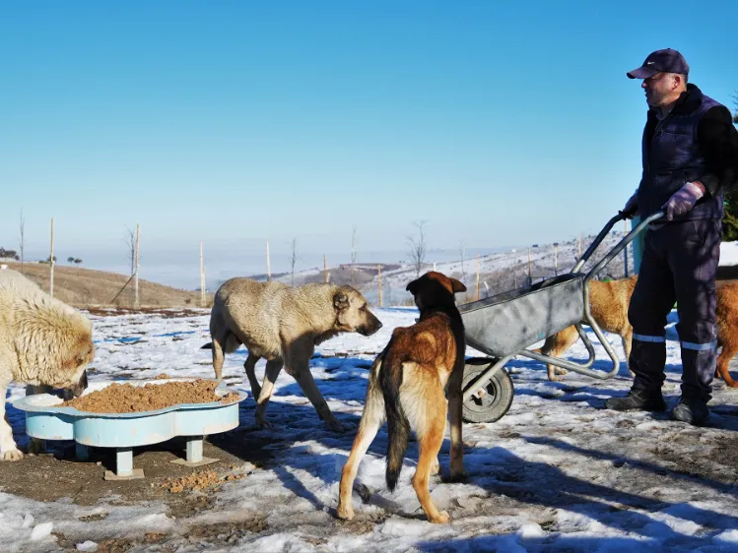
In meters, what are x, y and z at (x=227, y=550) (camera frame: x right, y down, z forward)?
(-0.58, 1.13, 2.78)

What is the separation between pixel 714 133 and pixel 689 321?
1.36 metres

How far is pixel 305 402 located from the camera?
248 inches

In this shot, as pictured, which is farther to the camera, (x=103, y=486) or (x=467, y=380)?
(x=467, y=380)

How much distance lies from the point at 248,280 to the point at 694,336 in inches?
142

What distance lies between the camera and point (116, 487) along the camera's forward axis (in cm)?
381

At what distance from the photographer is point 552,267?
87.0 ft

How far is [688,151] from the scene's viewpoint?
4.64m

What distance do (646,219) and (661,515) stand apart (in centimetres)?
216

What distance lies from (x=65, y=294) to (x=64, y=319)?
2706cm

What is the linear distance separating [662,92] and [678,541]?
334 centimetres

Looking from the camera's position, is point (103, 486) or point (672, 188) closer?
point (103, 486)

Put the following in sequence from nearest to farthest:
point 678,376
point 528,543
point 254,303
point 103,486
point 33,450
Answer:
point 528,543 → point 103,486 → point 33,450 → point 254,303 → point 678,376

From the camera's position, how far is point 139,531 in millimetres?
3076

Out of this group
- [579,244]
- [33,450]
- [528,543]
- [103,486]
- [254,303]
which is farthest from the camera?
[579,244]

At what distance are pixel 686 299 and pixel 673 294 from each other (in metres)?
0.39

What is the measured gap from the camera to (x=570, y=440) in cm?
438

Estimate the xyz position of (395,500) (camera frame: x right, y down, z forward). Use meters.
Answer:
(0.14, 1.14, 3.35)

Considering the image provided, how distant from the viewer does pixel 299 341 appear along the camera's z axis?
5230mm

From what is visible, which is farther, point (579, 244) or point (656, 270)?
point (579, 244)

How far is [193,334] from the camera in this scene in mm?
12474

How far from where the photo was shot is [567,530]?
9.21 ft

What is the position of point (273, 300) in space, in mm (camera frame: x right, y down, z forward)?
(-765, 195, 5407)
